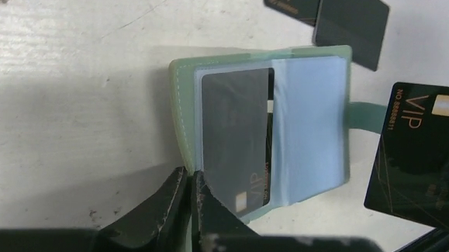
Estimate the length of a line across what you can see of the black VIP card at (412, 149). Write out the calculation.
Real span ≈ 8.2 cm
Edges: (406, 219), (419, 84)
Span in pixels = √((419 - 406)² + (219 - 84)²) = 136 px
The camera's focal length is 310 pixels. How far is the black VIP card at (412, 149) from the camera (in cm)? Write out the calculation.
Depth = focal length × real span / span in pixels = 310 × 8.2 / 136 = 18.7 cm
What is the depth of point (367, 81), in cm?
24.6
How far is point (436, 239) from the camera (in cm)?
37.5
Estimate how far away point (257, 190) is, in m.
0.181
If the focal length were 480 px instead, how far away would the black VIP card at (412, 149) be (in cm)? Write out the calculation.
Depth = focal length × real span / span in pixels = 480 × 8.2 / 136 = 28.9 cm
